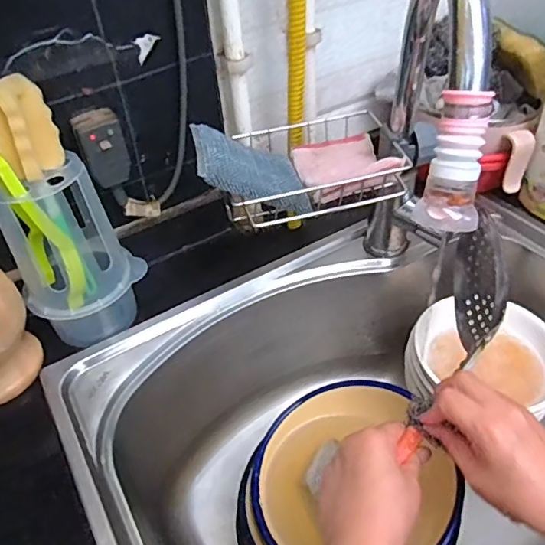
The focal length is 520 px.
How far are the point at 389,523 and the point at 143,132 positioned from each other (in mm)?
436

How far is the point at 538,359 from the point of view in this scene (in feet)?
2.00

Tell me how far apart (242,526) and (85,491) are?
14.2cm

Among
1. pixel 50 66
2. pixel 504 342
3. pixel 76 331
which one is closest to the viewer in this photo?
pixel 50 66

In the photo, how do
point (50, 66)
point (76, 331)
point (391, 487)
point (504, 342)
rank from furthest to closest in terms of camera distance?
point (504, 342), point (76, 331), point (50, 66), point (391, 487)

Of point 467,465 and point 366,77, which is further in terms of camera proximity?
point 366,77

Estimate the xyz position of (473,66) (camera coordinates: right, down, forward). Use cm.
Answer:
(11.6, -11.9, 30.2)

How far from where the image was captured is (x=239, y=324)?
0.63 meters

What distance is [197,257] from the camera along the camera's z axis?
67.9 cm

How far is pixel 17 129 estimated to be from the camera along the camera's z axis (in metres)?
0.42

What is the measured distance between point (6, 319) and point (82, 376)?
0.09 meters

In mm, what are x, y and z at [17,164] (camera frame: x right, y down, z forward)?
(-214, -91, 440)

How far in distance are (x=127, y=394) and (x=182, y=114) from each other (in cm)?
30.0

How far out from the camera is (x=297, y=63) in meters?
0.54

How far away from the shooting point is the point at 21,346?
529mm

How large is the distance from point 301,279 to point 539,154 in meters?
0.32

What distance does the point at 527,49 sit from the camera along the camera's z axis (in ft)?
2.04

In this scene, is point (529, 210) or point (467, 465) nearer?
point (467, 465)

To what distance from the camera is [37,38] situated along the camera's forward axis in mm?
462

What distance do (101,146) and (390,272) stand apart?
0.38m

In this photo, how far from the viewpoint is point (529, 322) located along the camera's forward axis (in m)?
0.62

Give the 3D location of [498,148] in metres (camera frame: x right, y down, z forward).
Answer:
(0.270, -0.147, 0.623)

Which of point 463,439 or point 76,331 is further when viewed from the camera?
point 76,331
